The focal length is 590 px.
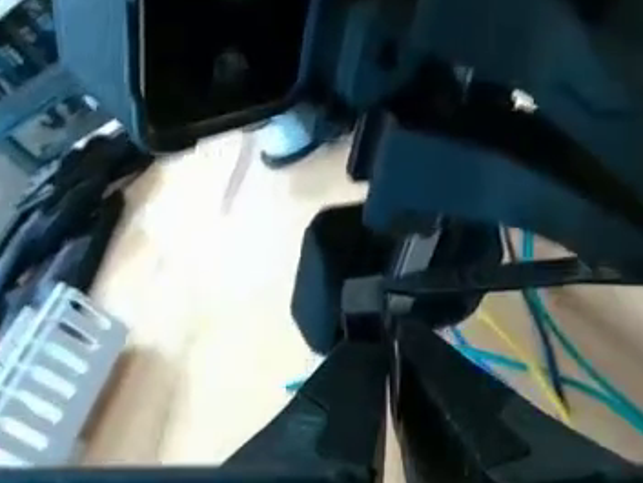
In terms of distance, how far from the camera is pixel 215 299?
349mm

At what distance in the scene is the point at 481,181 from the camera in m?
0.117

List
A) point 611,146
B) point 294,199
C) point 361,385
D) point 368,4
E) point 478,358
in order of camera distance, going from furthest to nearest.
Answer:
point 294,199 → point 478,358 → point 368,4 → point 611,146 → point 361,385

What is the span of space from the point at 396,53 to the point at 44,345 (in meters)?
0.264

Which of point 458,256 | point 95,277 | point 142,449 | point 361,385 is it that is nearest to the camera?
point 361,385

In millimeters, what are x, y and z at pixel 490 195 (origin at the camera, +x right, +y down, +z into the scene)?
(34, -9, 117)

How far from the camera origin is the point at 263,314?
1.029 feet

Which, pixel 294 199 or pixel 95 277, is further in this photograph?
pixel 95 277

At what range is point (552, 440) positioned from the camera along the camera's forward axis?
0.062 meters

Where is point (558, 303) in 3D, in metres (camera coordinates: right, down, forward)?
(0.089, 0.023, 0.220)

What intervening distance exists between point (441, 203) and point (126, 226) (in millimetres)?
420

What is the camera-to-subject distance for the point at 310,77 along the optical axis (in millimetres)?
139

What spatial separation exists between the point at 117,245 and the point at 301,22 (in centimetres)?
39.0

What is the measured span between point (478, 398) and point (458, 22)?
0.218 feet

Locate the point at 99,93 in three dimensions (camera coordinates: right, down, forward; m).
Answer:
(-0.045, -0.030, 0.120)

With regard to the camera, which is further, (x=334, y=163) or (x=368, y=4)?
(x=334, y=163)

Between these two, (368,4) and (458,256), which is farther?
(458,256)

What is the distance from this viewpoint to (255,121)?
13.6 centimetres

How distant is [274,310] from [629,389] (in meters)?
0.176

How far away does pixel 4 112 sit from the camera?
2.650 m

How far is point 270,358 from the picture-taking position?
28.6 cm

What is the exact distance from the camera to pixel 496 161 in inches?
4.45

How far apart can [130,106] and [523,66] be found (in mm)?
73
